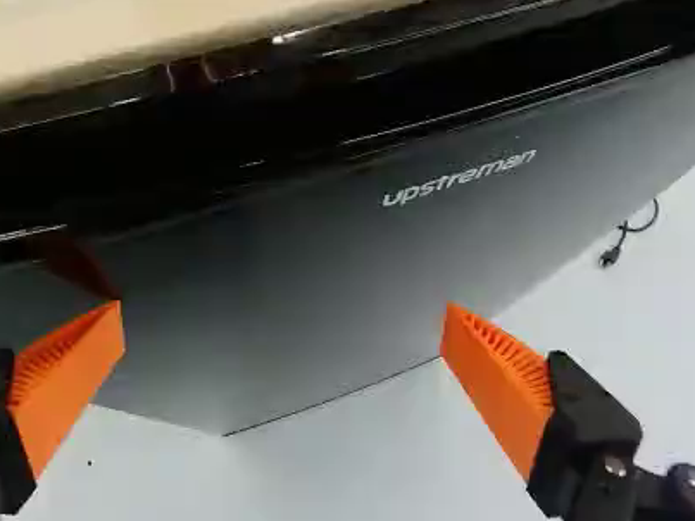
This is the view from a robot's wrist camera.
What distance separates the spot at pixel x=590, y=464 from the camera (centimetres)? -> That's 12.2 centimeters.
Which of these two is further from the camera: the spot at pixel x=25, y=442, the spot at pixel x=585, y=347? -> The spot at pixel x=585, y=347, by depth.
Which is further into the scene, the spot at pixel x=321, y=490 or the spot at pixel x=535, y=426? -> The spot at pixel x=321, y=490.
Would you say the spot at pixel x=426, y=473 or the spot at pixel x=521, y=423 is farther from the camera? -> That's the spot at pixel x=426, y=473.
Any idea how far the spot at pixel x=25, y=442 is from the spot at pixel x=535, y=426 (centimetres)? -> 14.5 centimeters or so.
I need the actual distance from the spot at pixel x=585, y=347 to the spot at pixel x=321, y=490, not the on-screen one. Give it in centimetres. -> I'd say 62.1 centimeters.
